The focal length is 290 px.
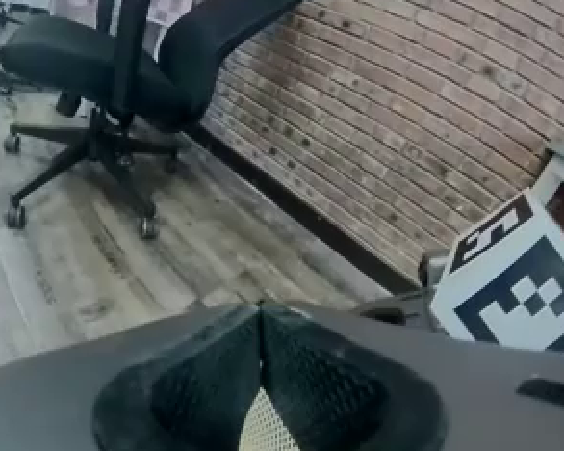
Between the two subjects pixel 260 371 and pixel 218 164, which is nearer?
pixel 260 371

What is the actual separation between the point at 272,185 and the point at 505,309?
1180 mm

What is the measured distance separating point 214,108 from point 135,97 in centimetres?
74.6

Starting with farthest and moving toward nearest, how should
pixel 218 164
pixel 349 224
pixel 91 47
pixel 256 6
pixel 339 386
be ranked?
pixel 218 164, pixel 349 224, pixel 256 6, pixel 91 47, pixel 339 386

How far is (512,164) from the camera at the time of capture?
0.785 m

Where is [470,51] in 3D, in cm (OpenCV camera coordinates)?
(60.8, -50.9, 72.5)

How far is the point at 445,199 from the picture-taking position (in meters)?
0.932

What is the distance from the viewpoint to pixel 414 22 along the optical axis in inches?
30.24

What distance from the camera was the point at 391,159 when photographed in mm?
978

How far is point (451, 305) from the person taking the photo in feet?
0.420

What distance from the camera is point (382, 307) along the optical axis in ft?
0.720

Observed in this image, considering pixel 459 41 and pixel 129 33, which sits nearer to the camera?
pixel 129 33

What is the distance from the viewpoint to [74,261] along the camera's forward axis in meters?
0.661

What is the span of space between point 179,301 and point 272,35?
3.428ft

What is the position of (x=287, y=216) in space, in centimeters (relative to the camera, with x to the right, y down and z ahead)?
(2.5, -3.6, 126.0)

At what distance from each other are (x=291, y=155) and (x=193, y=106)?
0.520 meters

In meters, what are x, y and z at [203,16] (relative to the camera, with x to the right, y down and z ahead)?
(-0.261, -0.697, 0.791)

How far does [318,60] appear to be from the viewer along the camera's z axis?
38.54 inches

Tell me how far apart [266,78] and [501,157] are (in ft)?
3.038

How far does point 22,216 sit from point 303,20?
3.829ft

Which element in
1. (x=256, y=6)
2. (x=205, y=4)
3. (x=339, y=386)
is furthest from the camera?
(x=205, y=4)

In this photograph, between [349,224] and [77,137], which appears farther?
[349,224]

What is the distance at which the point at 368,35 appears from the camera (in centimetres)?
85.6
